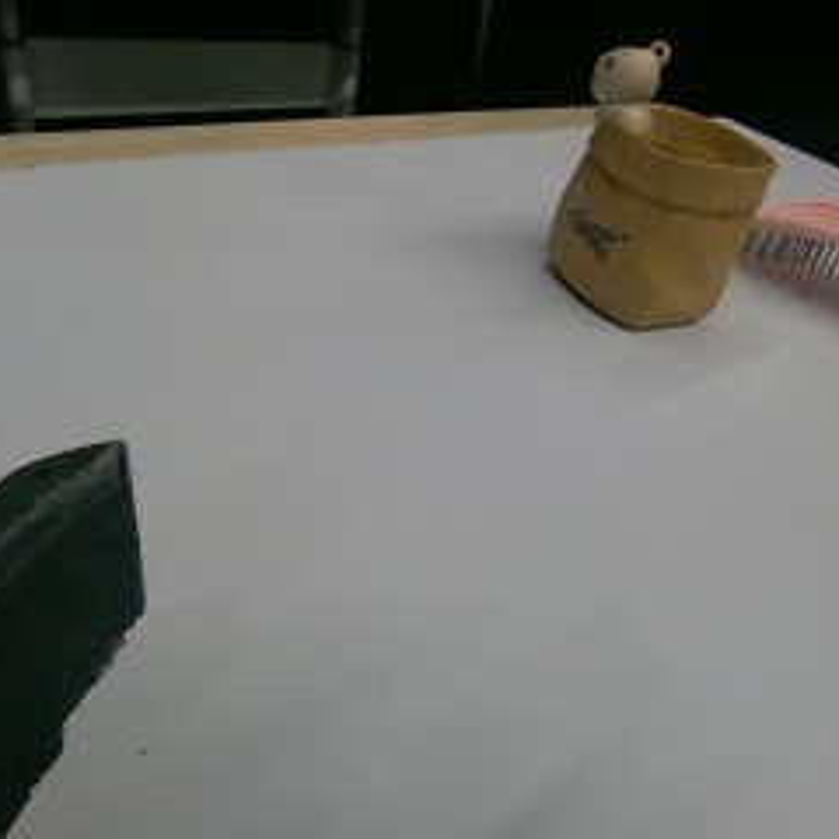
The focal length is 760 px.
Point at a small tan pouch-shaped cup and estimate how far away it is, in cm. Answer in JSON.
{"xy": [665, 194], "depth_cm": 29.9}
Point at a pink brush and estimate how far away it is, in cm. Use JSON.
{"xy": [812, 239], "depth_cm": 41.0}
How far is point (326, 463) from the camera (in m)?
0.236
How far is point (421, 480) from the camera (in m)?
0.238
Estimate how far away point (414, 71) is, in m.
2.075
